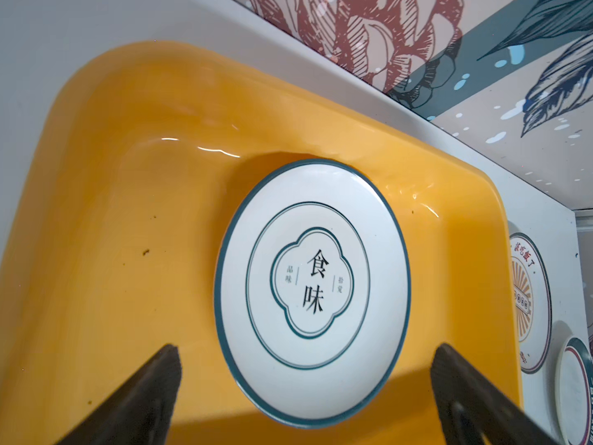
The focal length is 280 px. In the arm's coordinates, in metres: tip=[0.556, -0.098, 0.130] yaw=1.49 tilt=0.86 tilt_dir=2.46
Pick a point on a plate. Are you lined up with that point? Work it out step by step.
Plate: pixel (312, 293)
Going straight down, the gripper lands at: (221, 319)
Offset right in the image ~ 0.071 m
Offset up in the image ~ 0.010 m
Image right, in the arm's axes = (cos(yaw), sin(yaw)) = (cos(1.49), sin(1.49)) = (0.081, 0.997)
Image up, in the arm's axes = (-sin(yaw), cos(yaw)) = (-0.997, 0.081)
Move = offset right * image right + offset up * image up = 0.071 * (0.081, 0.997) + 0.010 * (-0.997, 0.081) = (-0.004, 0.072) m
New position = tip + move = (0.556, -0.098) + (-0.004, 0.072) = (0.552, -0.026) m
Distance to move = sqrt((-0.004)**2 + 0.072**2) = 0.072 m
Lined up (within 0.02 m)? 0.072 >= 0.02, so no
